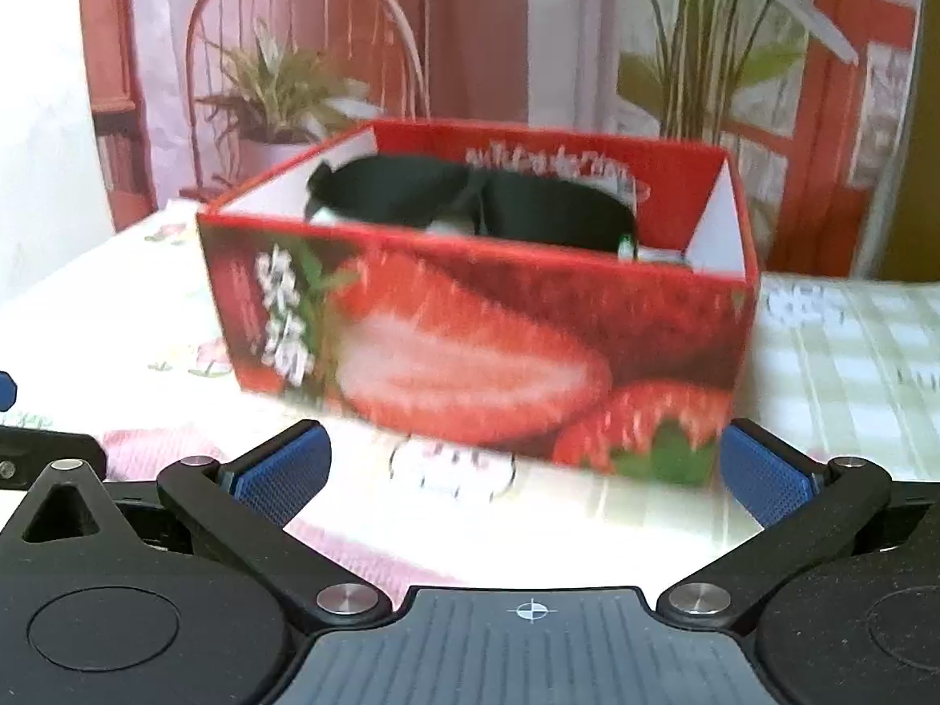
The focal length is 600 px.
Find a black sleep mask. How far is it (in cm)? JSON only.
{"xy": [474, 199], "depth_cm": 38.7}
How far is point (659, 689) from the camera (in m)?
0.043
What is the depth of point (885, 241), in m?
0.562
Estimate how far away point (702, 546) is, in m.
0.269
